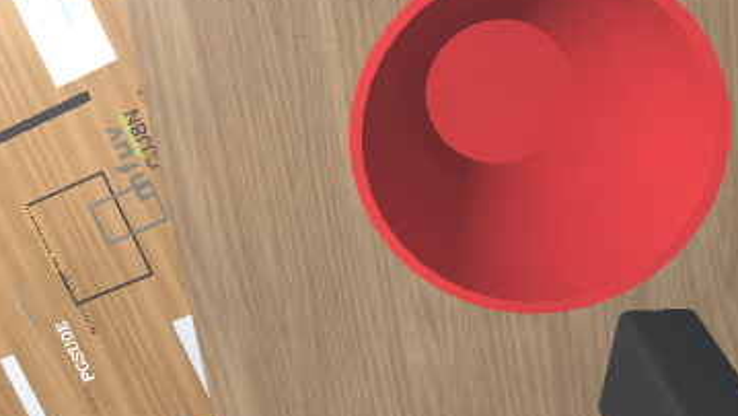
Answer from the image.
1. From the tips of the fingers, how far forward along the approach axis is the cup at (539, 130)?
Roughly 16.8 cm.
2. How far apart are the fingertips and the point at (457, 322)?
It's 20.8 cm.
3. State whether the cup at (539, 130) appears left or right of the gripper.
Right, I think.
